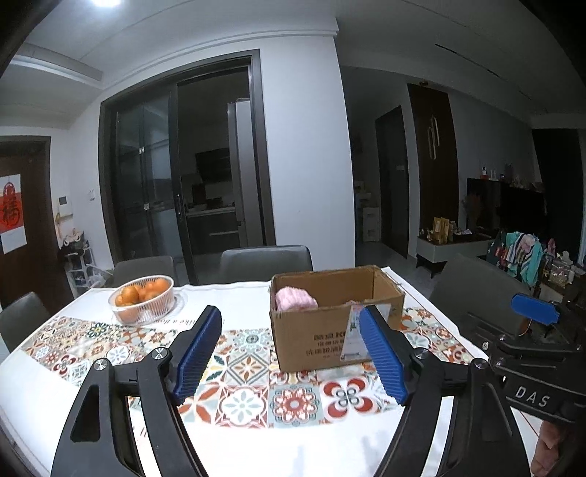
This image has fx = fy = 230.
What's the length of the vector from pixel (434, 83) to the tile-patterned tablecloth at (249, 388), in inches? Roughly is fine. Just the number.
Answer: 125
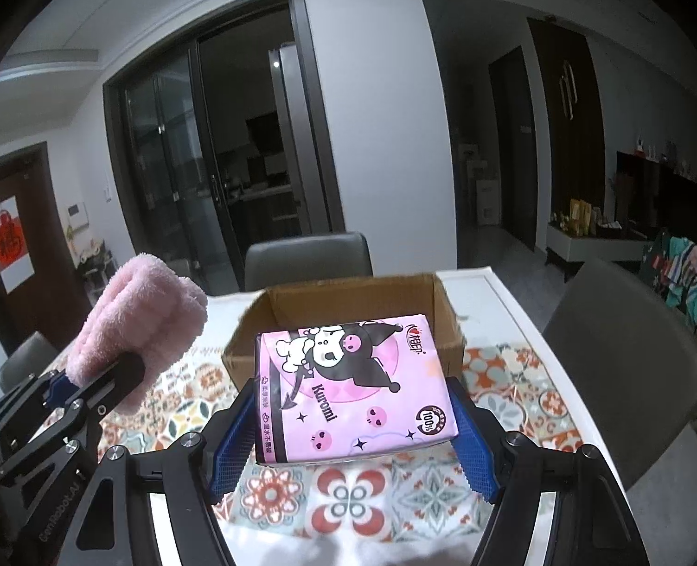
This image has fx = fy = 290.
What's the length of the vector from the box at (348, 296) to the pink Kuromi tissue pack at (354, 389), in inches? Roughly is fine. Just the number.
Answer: 11
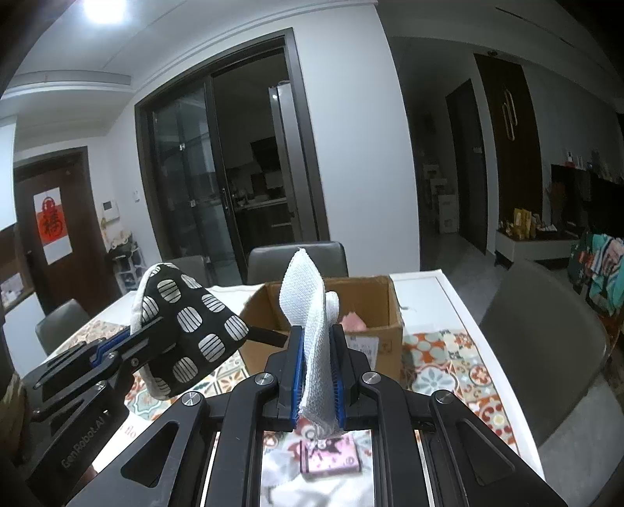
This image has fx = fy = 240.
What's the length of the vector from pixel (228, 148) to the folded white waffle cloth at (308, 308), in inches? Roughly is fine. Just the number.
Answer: 161
